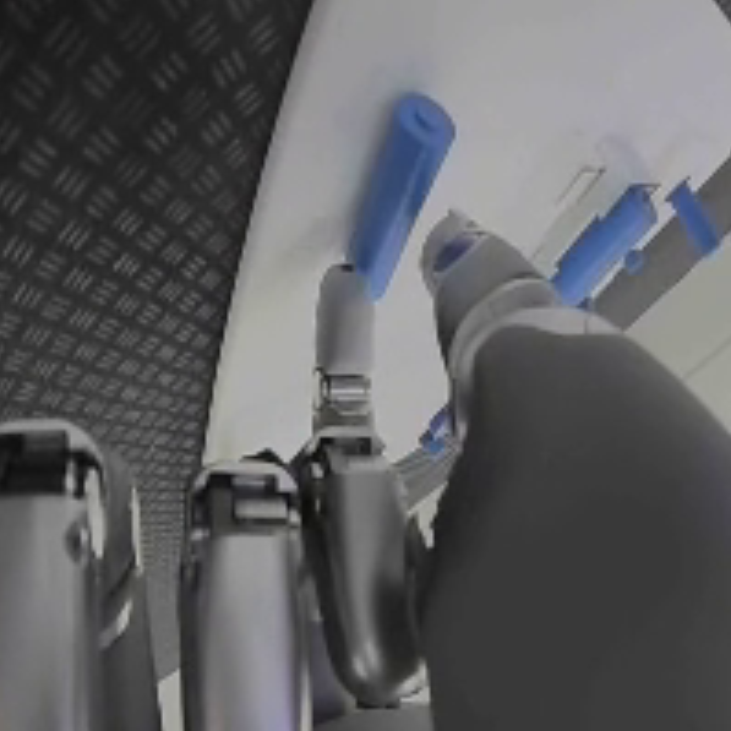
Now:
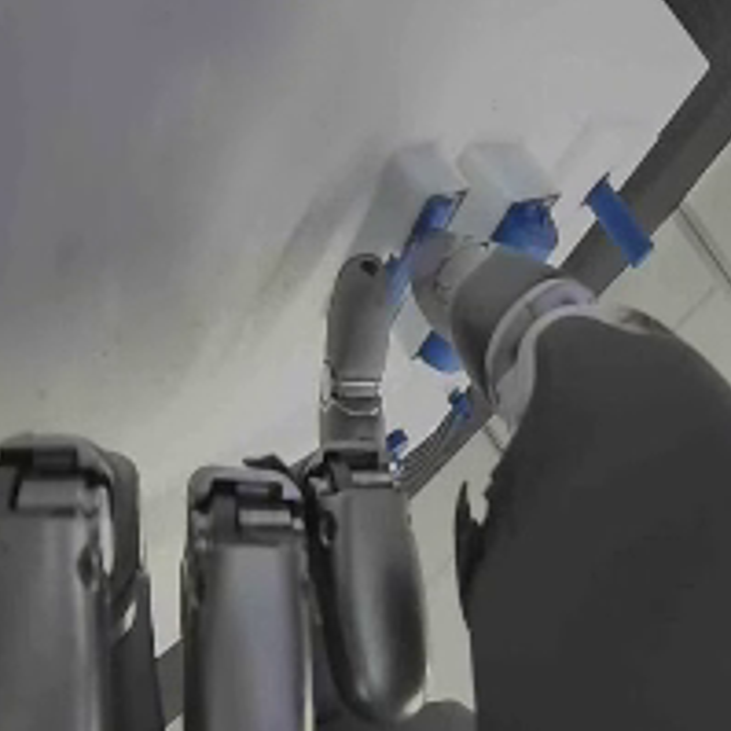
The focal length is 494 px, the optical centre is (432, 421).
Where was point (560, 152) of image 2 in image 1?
[659, 150]
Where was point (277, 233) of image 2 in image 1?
[488, 169]
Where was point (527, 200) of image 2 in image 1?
[638, 184]
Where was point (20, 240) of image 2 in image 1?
[377, 123]
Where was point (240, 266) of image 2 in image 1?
[463, 186]
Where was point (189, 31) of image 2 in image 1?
[500, 31]
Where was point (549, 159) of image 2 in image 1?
[650, 155]
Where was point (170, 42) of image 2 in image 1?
[491, 35]
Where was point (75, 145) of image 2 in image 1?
[428, 77]
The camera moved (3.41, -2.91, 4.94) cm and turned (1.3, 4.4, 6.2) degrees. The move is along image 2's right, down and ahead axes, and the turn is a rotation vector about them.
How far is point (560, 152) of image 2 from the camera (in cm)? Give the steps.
Same point in image 1: (659, 150)
Lens distortion: too large to triangulate
Depth by eye ≈ 18.9 cm
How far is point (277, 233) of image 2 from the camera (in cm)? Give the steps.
Same point in image 1: (488, 169)
Lens distortion: too large to triangulate
Depth by eye ≈ 10.4 cm
